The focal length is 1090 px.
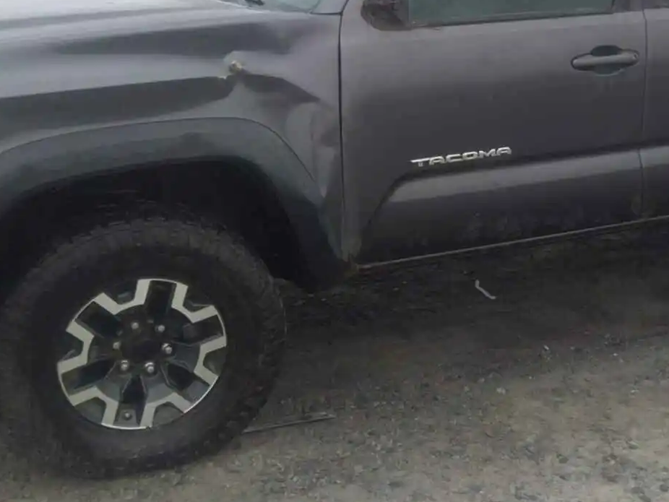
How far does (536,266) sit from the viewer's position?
17.2 feet

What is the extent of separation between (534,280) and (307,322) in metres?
1.10

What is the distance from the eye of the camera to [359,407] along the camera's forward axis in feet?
13.2

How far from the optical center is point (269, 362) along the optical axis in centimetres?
365

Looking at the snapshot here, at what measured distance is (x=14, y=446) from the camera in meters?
3.55

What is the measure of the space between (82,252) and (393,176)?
39.3 inches

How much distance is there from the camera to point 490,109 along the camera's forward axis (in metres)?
3.67

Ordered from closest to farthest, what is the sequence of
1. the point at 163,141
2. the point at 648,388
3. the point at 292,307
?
the point at 163,141 < the point at 648,388 < the point at 292,307

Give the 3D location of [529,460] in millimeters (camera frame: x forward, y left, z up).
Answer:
(3582, -638, -682)

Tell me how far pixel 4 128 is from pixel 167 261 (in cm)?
60

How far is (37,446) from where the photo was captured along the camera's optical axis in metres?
3.49

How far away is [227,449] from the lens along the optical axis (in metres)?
3.77

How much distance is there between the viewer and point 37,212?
11.5 ft

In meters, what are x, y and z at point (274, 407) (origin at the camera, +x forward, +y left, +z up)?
(4.05, 0.21, -0.56)

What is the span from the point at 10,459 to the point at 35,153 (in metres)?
1.12

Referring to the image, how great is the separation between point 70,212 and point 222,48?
0.70 metres

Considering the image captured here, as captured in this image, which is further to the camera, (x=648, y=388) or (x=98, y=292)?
(x=648, y=388)

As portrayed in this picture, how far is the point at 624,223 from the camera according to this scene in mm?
4053

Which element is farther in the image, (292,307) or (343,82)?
(292,307)

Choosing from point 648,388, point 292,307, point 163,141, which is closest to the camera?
point 163,141

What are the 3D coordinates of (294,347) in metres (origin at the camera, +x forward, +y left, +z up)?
(4.52, 0.15, -0.39)

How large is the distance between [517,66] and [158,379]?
156 centimetres
